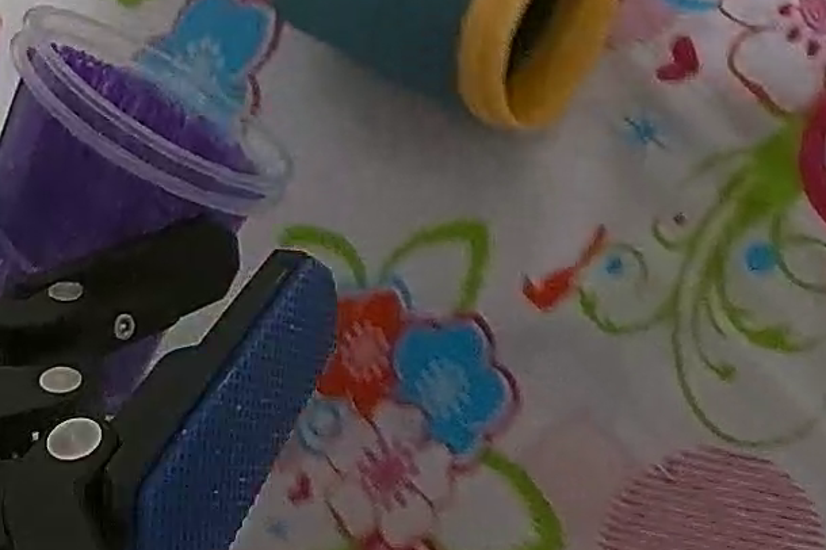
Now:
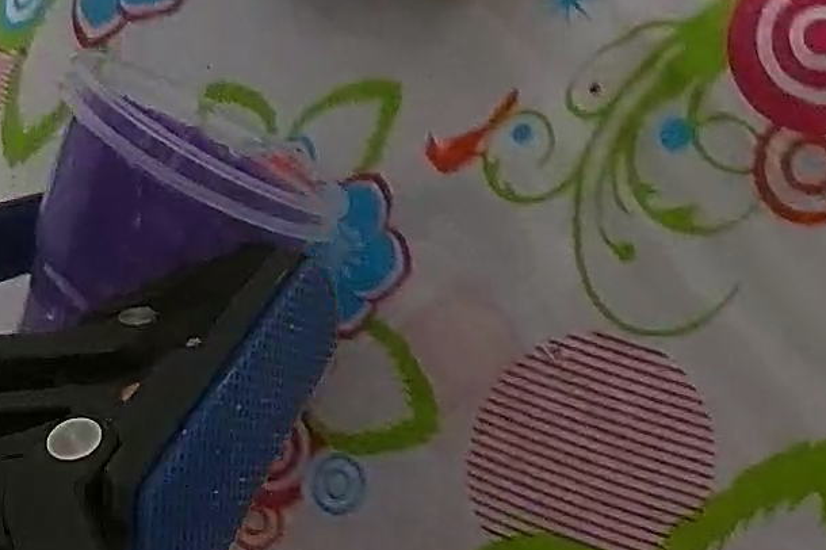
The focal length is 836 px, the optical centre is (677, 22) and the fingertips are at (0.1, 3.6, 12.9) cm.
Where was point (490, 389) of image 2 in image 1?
[611, 507]
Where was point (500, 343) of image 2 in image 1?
[615, 464]
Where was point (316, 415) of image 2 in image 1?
[443, 543]
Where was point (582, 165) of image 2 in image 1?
[677, 294]
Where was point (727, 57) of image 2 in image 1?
[801, 180]
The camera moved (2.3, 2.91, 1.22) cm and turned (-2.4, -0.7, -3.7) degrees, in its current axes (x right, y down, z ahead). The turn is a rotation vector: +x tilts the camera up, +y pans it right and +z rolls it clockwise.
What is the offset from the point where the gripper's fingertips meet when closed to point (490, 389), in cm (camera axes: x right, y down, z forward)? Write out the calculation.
Match in image 1: (611, 507)
Lens distortion: significant, but it mostly cancels in the depth
With the camera's turn undone = (611, 507) rotated by (2.4, 0.7, 3.7) degrees = (593, 456)
Shift in x = 593 - 490 = 103 px
Pixels from centre = 593 - 677 = -84 px
Depth = (focal length * move right - pixels from centre * move ahead) / shift = (836 * 2.3 - (-84) * 1.22) / 103 = (1922.8 - (-102.48)) / 103 = 2025.28 / 103 = 19.7 cm
Right of the camera ≈ -4.8 cm
Down from the camera ≈ 9.4 cm
From the fingertips = (right, down, depth) - fingertips = (-4.8, 9.4, 19.7) - (0.1, 3.6, 12.9) = (-4.9, 5.8, 6.8) cm
Is that point where the fingertips would close? no
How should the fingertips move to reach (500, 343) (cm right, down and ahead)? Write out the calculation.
Match in image 1: (615, 464)
Lens distortion: significant, but it mostly cancels in the depth
With the camera's turn undone = (615, 464) rotated by (2.4, 0.7, 3.7) degrees = (600, 415)
Shift in x = 600 - 500 = 100 px
Pixels from centre = 600 - 677 = -77 px
Depth = (focal length * move right - pixels from centre * move ahead) / shift = (836 * 2.3 - (-77) * 1.22) / 100 = (1922.8 - (-93.94)) / 100 = 2016.74 / 100 = 20.2 cm
Right of the camera ≈ -4.6 cm
Down from the camera ≈ 8.3 cm
From the fingertips = (right, down, depth) - fingertips = (-4.6, 8.3, 20.2) - (0.1, 3.6, 12.9) = (-4.7, 4.7, 7.3) cm
Is that point where the fingertips would close? no
